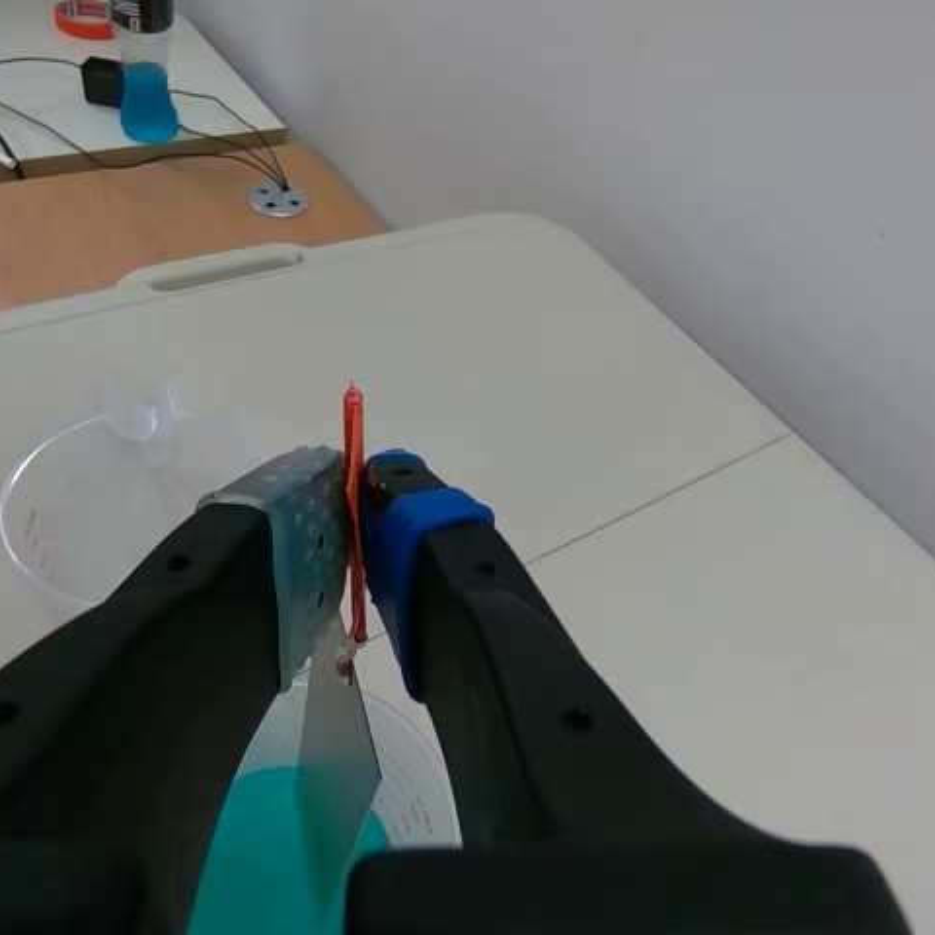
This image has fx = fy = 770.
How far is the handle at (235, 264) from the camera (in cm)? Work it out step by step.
Actual size: about 12.3 cm
Endpoints: (127, 286), (305, 250)
Apparent size = sqrt((305 - 127)^2 + (286 - 250)^2) = 182 px
Distance from the camera = focal length * actual size / apparent size = 770 * 12.3 / 182 = 52.0 cm
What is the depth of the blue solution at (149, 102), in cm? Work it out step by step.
Actual size: about 9.1 cm
Endpoints: (149, 63), (149, 143)
Apparent size = 143 - 63 = 80 px
Distance from the camera = focal length * actual size / apparent size = 770 * 9.1 / 80 = 87.6 cm
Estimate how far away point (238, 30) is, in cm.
109.0
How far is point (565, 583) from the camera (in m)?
0.406
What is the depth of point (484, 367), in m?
0.502
